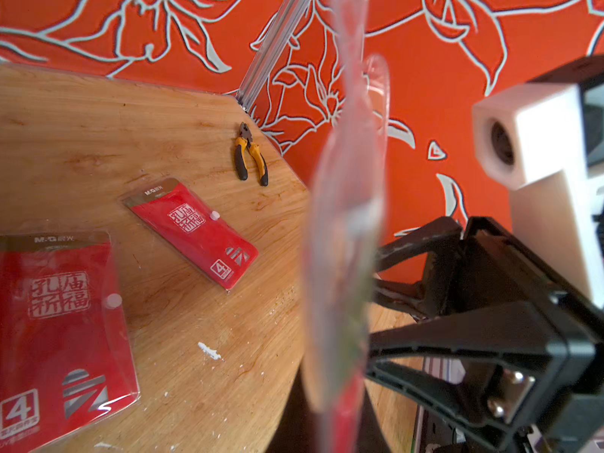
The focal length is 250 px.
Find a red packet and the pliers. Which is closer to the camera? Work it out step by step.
Red packet: pixel (171, 210), depth ≈ 33.6 cm
Pliers: pixel (244, 140), depth ≈ 51.6 cm
Compare the depths: 33.6 < 51.6
Closer to the camera: red packet
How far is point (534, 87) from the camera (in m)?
0.113
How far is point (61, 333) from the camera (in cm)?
20.5
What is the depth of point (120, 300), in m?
0.239
